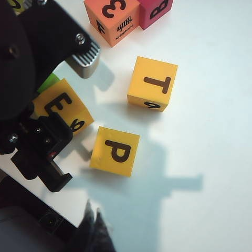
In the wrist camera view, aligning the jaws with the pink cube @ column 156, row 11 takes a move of two inches right and two inches up.
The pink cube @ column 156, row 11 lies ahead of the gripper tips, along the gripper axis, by twelve inches.
